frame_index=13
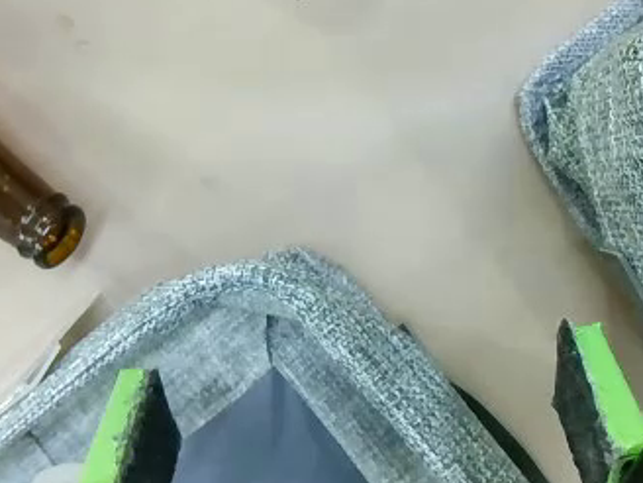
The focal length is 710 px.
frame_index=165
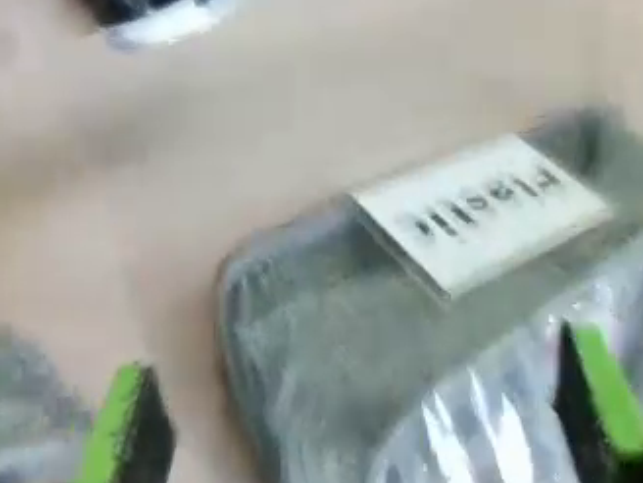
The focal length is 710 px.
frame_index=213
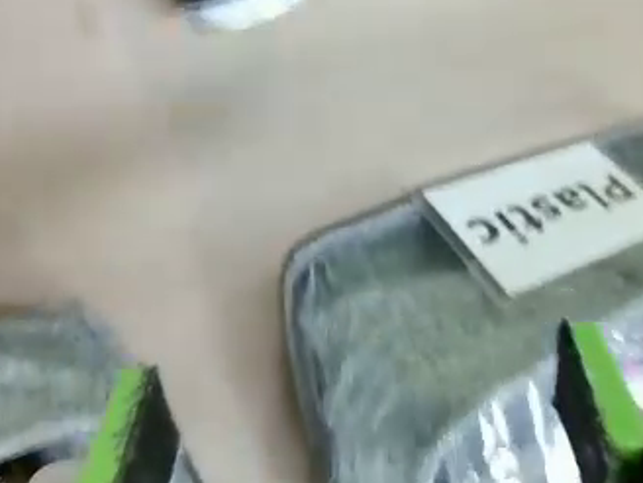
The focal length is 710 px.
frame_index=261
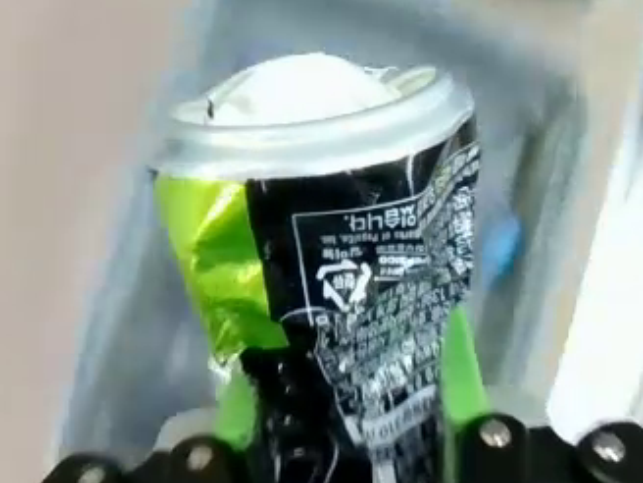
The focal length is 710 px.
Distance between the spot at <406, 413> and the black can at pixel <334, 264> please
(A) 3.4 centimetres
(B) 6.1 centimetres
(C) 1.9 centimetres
A
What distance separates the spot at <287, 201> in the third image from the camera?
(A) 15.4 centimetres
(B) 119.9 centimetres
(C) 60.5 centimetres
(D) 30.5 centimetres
D
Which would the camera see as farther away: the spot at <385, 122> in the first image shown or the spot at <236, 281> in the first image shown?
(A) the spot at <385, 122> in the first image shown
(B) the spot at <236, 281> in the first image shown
A
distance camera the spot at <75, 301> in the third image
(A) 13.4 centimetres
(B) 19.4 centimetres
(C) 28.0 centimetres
C
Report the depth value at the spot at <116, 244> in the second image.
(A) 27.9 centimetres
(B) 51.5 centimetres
A
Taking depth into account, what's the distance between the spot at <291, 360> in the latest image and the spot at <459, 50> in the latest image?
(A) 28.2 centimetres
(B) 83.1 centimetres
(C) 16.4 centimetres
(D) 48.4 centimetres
A
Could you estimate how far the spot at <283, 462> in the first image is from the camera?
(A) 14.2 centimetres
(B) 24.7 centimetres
B
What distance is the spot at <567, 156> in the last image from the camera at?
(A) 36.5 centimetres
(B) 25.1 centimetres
A
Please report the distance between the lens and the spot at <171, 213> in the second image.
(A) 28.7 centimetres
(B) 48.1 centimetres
A
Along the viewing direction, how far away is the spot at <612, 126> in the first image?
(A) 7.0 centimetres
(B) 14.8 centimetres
B
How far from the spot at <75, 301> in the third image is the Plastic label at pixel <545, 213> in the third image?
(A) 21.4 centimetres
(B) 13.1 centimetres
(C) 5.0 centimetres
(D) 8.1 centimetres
A
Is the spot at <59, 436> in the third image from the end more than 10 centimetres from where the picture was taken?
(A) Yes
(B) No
A
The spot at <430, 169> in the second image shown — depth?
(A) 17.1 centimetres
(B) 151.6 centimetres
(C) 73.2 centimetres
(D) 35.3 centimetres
D
